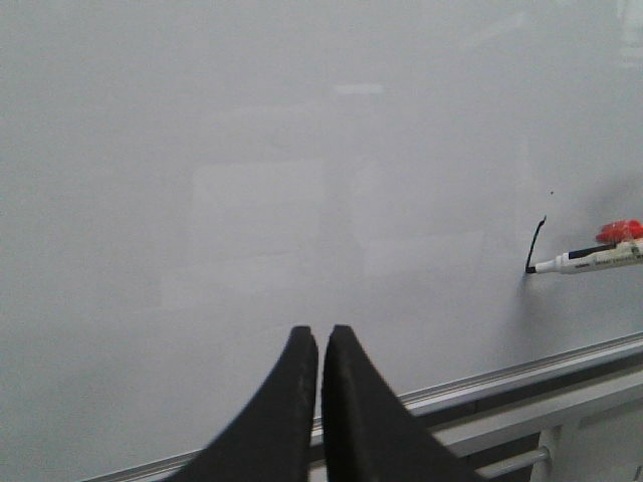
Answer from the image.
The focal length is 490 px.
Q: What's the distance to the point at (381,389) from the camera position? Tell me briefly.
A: In camera coordinates, the point at (381,389) has a depth of 85 millimeters.
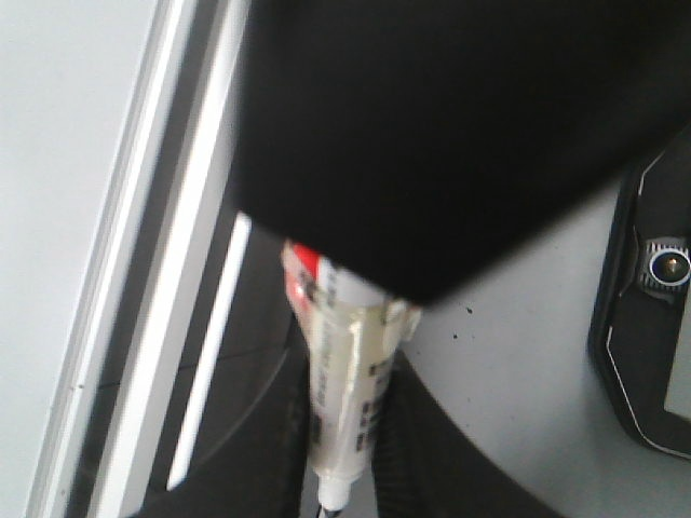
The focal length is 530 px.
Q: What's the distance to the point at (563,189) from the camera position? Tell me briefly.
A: In camera coordinates, the point at (563,189) has a depth of 73 millimeters.
